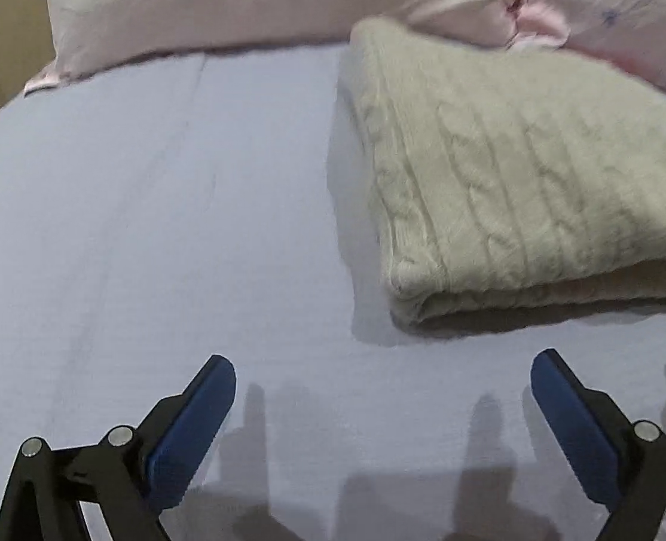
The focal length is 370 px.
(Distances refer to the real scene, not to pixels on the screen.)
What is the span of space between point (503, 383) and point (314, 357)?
0.250 feet

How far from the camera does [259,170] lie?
0.20m

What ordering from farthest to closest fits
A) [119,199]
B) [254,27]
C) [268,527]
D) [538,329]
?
1. [254,27]
2. [119,199]
3. [538,329]
4. [268,527]

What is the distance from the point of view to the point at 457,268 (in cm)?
11.6

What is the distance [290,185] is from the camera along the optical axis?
19.2 cm

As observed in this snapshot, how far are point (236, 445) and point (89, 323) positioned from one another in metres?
0.10

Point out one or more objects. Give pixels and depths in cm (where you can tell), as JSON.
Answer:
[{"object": "lavender bed sheet", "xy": [147, 234], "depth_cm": 17.8}, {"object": "cream cable-knit sweater", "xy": [529, 186]}]

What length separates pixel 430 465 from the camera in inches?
4.58

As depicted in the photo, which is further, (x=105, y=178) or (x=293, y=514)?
(x=105, y=178)

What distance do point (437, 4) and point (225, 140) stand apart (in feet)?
0.75

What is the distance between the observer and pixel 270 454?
0.400ft

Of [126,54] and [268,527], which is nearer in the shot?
[268,527]

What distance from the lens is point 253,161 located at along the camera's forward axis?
0.20 metres

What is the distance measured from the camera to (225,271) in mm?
164

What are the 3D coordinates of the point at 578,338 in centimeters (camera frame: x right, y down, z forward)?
(11.0, 3.3, 13.9)

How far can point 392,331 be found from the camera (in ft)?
0.48

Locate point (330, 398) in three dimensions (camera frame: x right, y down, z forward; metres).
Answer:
(-0.002, 0.048, 0.132)

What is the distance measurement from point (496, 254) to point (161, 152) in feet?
0.68
